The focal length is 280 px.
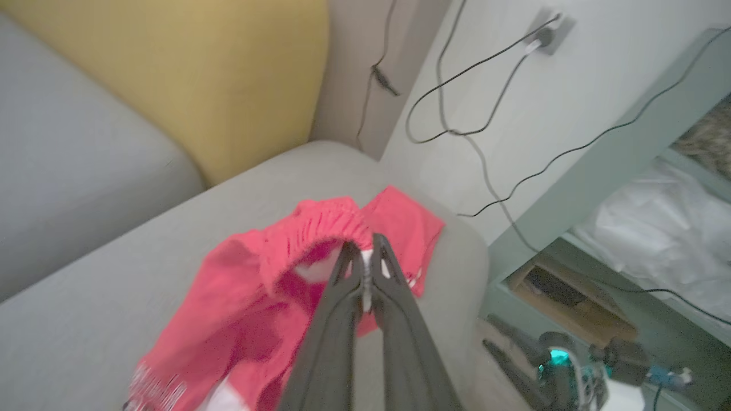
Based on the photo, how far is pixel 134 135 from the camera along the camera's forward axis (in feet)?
1.614

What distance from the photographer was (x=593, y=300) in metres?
0.784

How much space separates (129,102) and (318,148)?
14.71 inches

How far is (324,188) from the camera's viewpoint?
1.690 ft

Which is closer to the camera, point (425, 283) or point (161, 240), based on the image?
point (161, 240)

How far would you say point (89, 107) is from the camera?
48.1cm

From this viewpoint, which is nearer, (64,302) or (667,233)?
(64,302)

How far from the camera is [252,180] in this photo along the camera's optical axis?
1.571 ft

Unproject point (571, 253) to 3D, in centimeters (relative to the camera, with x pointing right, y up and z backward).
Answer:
(56.3, -9.9, -74.5)

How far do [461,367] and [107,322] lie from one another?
448mm

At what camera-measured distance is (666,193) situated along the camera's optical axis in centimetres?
53.4

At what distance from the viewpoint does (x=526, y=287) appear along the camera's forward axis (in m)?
0.834

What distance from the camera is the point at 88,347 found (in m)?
0.260

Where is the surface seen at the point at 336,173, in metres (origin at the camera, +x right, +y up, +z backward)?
(-0.057, 0.088, -0.561)

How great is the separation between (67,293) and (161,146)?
12.59 inches

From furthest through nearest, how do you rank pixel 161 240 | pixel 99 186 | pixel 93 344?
pixel 99 186
pixel 161 240
pixel 93 344

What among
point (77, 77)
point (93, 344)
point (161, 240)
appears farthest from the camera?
point (77, 77)

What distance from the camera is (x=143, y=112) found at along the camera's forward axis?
528 millimetres

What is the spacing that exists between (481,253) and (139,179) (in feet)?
2.171

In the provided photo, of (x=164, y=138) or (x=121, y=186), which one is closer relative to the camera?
(x=121, y=186)

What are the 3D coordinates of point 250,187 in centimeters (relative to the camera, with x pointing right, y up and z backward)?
(-19.0, 5.0, -46.6)

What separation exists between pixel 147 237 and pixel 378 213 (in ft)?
1.103

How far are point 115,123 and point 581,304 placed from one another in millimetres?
1218
